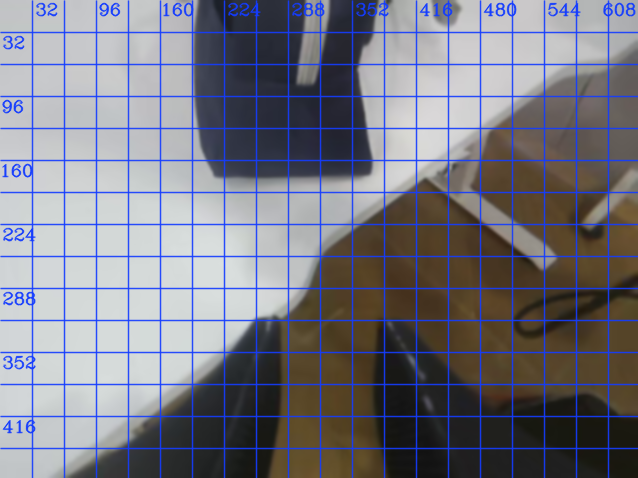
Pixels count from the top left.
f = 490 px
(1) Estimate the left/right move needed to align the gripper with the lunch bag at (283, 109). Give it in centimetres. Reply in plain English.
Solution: The left-right offset of the lunch bag at (283, 109) with respect to the end effector is 3.3 centimeters left.
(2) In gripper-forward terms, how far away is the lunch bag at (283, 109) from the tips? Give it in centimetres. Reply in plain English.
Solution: The along-axis distance from the fingertips to the lunch bag at (283, 109) works out to 29.6 centimeters.
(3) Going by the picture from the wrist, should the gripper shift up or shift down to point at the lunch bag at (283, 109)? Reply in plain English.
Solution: To point right at the lunch bag at (283, 109), the image-frame shift for the gripper is up.
